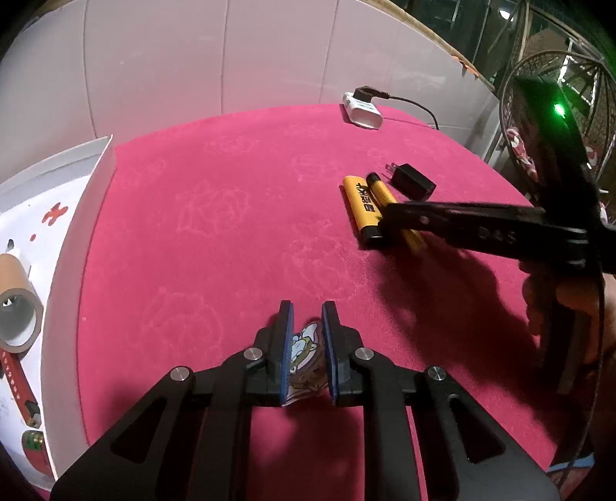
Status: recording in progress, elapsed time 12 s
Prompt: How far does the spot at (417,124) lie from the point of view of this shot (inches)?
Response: 17.0 inches.

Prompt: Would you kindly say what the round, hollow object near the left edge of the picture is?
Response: A roll of tape

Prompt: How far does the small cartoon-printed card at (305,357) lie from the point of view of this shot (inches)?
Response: 4.1 inches.

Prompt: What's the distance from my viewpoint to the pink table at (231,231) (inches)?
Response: 6.4 inches.

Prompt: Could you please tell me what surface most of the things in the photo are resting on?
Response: A pink tabletop

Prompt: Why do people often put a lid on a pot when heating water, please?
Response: A lid keeps the heat in, so the water boils sooner.

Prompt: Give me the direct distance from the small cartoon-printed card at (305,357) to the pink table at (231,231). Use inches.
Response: 3.9 inches.

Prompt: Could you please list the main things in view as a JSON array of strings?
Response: ["pink table", "white box", "roll of tape", "yellow and black markers", "black power adapter", "white plug adapter", "black cable", "cartoon-printed item", "black gripper in front", "black handheld gripper on the right", "wicker chair"]

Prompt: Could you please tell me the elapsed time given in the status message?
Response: 12 s

